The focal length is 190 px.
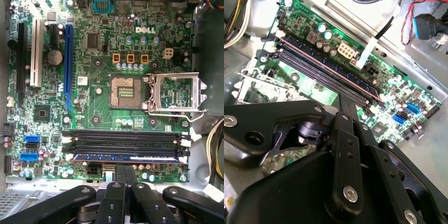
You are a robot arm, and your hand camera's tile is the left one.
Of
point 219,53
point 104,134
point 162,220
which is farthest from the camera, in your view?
point 104,134

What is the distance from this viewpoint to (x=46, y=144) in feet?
0.842

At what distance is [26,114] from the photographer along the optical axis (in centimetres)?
25.6

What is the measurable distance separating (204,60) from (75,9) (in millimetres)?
180

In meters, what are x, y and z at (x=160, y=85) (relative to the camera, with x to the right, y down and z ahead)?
(0.063, -0.034, 0.251)

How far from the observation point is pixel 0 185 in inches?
9.92

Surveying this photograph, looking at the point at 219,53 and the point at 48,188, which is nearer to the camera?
the point at 219,53

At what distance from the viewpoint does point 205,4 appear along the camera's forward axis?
23.8 centimetres

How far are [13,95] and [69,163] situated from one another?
11.8 centimetres

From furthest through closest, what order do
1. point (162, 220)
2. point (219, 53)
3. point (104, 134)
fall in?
point (104, 134) → point (219, 53) → point (162, 220)

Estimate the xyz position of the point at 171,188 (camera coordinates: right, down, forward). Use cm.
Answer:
(3.5, 4.5, 11.2)

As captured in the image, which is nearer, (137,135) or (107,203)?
(107,203)

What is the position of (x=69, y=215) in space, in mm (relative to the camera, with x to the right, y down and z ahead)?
(-22, 52, 96)

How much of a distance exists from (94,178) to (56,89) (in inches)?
5.13

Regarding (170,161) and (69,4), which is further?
(69,4)

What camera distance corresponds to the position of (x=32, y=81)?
241 mm

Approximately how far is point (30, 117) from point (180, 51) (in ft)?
0.720

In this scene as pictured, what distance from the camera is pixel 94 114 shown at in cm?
25.6

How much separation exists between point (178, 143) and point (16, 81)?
0.735ft

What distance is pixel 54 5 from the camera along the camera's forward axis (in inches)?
10.05

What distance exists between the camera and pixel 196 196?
4.00 inches

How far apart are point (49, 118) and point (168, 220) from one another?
0.210 m

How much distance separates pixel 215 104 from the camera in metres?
0.212
